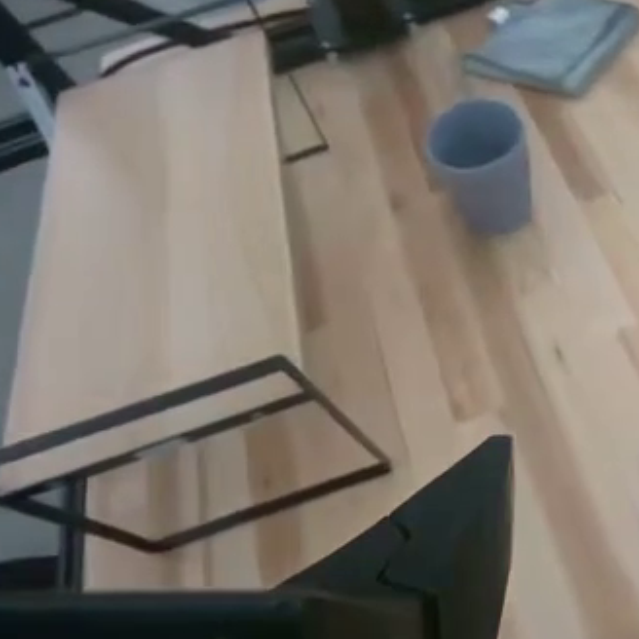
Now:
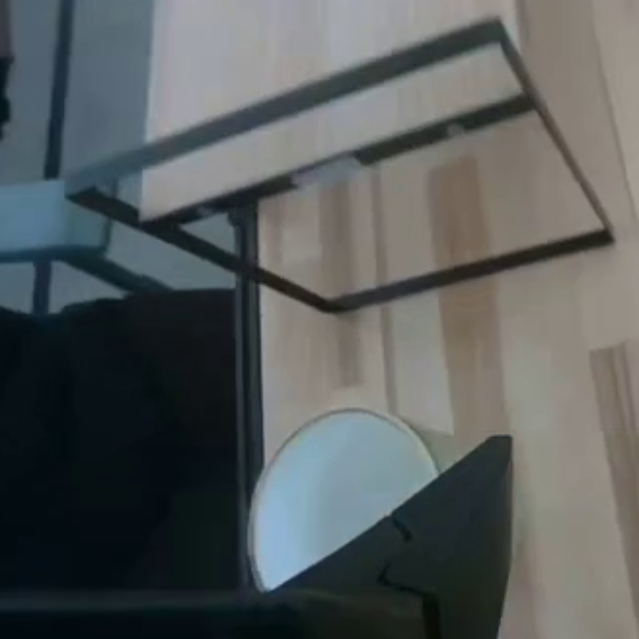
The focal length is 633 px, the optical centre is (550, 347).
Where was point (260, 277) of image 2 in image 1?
[87, 527]
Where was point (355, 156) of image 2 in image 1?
[184, 437]
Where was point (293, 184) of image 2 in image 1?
[134, 457]
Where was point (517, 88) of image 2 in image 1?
[298, 389]
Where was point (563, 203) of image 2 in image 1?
[353, 445]
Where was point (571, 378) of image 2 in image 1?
hidden
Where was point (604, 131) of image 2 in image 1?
[382, 389]
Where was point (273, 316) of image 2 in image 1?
[99, 560]
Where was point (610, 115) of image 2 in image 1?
[386, 378]
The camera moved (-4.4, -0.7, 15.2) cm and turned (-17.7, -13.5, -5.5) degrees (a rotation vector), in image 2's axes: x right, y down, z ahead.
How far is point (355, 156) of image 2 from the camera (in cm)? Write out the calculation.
In image 1: (184, 437)
Lens distortion: small
Without the rotation = (184, 437) rotated by (17.7, 13.5, 5.5) degrees = (363, 214)
Shift in y = 214 - 156 = 58 px
Pixels from centre = 214 - 347 = -133 px
Depth = (focal length * move down - pixels from centre * move ahead) / shift = (633 * (-0.7) - (-133) * 15.2) / 58 = (-443.1 - (-2021.6)) / 58 = 1578.5 / 58 = 27.2 cm
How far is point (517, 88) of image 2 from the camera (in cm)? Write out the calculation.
In image 1: (298, 389)
Lens distortion: small
Without the rotation = (298, 389) rotated by (17.7, 13.5, 5.5) degrees = (461, 176)
Shift in y = 176 - 88 = 88 px
Pixels from centre = 176 - 347 = -171 px
Depth = (focal length * move down - pixels from centre * move ahead) / shift = (633 * (-0.7) - (-171) * 15.2) / 88 = (-443.1 - (-2599.2)) / 88 = 2156.1 / 88 = 24.5 cm
